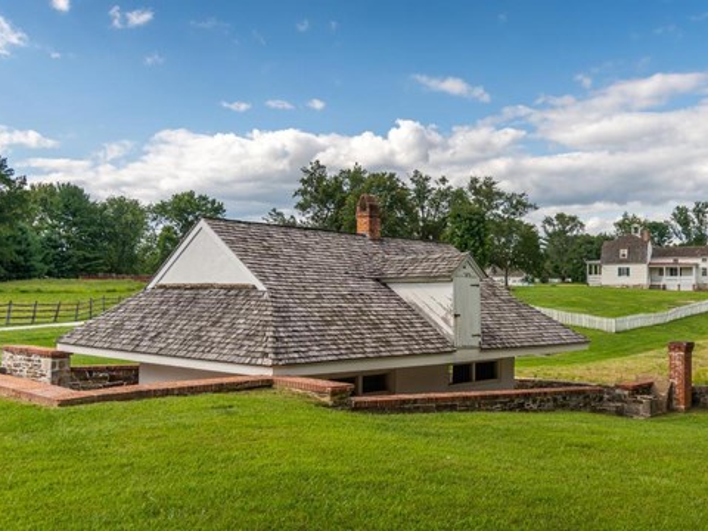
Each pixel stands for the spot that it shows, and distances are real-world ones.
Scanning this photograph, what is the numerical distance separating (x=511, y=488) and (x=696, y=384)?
1313 cm

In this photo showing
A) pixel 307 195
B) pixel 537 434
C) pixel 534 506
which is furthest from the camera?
pixel 307 195

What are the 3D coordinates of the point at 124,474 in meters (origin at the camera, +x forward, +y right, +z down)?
(5.86, -1.93, 1.76)

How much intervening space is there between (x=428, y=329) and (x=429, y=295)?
2.87 feet

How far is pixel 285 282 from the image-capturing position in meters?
14.3

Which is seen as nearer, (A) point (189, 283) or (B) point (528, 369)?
(A) point (189, 283)

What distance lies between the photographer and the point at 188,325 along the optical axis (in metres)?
13.7

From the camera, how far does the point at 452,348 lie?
14260mm

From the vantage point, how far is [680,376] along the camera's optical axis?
15.8m

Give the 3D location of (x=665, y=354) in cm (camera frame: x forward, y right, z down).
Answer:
(2855, 1337, 383)

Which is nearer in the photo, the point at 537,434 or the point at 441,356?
the point at 537,434

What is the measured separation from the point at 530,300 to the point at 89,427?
4785 centimetres

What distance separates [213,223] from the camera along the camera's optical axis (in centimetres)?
1548

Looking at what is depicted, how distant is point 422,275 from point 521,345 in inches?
121

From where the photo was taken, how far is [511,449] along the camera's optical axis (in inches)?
304

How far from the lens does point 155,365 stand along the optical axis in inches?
576

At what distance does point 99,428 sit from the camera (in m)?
7.24

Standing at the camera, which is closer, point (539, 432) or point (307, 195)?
point (539, 432)

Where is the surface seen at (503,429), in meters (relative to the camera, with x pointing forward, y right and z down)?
(8.91, 1.98, 2.17)

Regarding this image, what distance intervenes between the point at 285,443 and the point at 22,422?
290 centimetres

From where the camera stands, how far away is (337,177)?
6869 cm

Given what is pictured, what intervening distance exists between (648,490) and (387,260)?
35.9 feet

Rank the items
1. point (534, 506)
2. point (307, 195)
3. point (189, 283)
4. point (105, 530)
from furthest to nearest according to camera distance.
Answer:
point (307, 195) → point (189, 283) → point (534, 506) → point (105, 530)
